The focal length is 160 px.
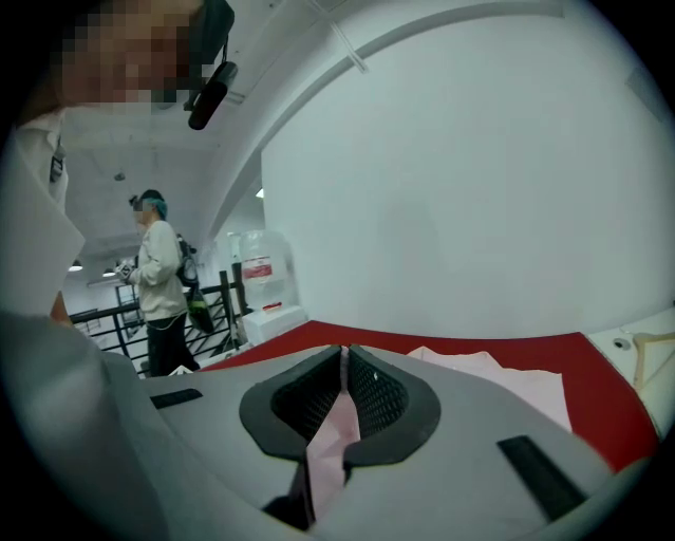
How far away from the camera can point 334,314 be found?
2.575 feet

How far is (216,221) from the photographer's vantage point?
2331 mm

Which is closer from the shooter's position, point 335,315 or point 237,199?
point 335,315

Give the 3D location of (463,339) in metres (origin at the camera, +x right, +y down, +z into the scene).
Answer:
(0.412, 0.231, 0.416)

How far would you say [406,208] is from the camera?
0.497m

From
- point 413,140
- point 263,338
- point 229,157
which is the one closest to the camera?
point 413,140

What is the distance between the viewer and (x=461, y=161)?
35.3cm

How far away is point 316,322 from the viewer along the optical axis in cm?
84.9

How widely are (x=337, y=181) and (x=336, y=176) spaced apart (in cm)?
2.3

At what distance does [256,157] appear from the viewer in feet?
3.918

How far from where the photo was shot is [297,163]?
82.0 centimetres

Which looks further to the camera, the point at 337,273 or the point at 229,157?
the point at 229,157

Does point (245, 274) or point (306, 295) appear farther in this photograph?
point (306, 295)

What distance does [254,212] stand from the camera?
11.804 feet

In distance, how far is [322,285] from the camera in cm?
81.0

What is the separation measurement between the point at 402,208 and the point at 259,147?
1.334m

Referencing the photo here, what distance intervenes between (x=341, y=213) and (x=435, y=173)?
398 millimetres

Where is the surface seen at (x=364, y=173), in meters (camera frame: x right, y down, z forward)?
(0.107, -0.385, 0.570)

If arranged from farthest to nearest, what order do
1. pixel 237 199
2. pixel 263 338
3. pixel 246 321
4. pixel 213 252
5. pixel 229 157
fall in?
pixel 213 252 > pixel 237 199 > pixel 229 157 > pixel 246 321 > pixel 263 338

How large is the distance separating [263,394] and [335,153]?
33.05 inches

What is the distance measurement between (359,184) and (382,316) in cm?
54.4

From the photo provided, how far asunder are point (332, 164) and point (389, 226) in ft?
1.373

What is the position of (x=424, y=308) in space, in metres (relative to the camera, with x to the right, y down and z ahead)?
(0.301, 0.132, 0.505)
